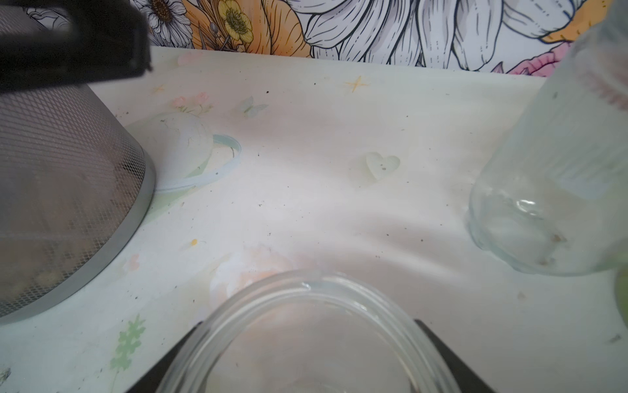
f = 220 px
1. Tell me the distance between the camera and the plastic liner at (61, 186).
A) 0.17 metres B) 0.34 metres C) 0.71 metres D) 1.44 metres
A)
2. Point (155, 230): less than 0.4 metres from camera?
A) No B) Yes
B)
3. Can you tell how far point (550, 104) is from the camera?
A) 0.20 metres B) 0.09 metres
B)
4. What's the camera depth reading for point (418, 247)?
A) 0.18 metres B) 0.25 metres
A)
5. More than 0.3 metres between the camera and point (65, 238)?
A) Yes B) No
B)
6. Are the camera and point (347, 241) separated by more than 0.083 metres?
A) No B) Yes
B)
